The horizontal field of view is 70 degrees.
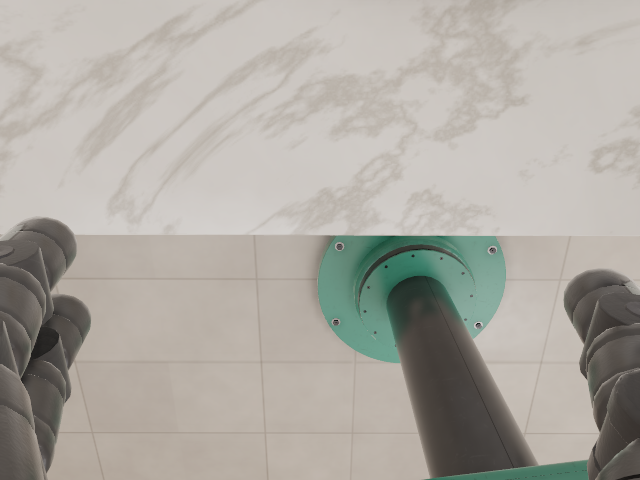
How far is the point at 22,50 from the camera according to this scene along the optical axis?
34.5cm

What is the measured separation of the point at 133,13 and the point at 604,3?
1.124 feet

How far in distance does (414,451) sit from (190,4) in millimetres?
1643

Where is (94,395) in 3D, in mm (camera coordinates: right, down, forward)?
(-751, 518, 1529)

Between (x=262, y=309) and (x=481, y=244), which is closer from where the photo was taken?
(x=481, y=244)

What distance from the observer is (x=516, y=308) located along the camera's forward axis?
1402 mm

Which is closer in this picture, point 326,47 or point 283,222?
point 326,47

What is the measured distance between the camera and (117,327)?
1.427 meters

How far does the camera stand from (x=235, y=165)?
379 mm

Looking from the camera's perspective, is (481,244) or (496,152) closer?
(496,152)

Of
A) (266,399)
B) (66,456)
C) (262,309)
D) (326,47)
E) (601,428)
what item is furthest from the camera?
(66,456)

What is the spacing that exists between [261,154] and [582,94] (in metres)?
0.256

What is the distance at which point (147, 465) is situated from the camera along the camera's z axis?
65.01 inches

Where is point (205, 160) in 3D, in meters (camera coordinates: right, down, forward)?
(-0.094, -0.065, 0.377)

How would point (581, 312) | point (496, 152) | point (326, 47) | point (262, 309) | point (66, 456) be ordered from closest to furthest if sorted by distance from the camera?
point (581, 312)
point (326, 47)
point (496, 152)
point (262, 309)
point (66, 456)

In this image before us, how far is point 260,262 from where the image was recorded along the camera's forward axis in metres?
1.341

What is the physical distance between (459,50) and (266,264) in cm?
105.4

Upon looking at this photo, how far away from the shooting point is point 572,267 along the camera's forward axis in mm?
1348

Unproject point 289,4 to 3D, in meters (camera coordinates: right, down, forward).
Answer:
(-0.022, -0.171, 0.333)

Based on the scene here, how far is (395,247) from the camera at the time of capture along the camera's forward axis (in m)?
1.215

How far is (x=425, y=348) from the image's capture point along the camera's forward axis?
935 mm

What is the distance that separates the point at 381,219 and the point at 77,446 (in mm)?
1692

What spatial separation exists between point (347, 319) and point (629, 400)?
1.306m
